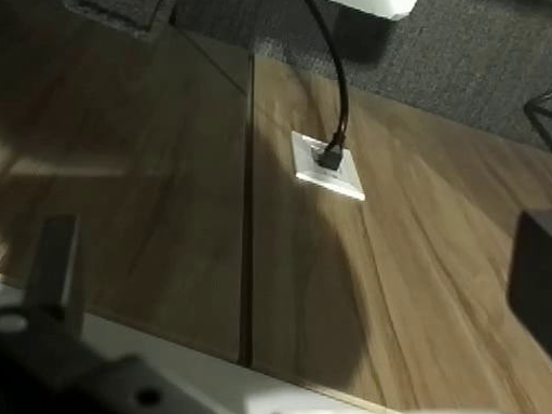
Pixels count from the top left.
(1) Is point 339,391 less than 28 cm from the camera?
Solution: No
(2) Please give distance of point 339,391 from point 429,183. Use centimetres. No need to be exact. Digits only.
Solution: 55
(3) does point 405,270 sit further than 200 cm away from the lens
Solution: No
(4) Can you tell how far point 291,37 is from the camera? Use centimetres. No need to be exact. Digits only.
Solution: 140
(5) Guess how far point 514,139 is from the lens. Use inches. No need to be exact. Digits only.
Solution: 58
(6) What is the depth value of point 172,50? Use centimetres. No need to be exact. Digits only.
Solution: 123
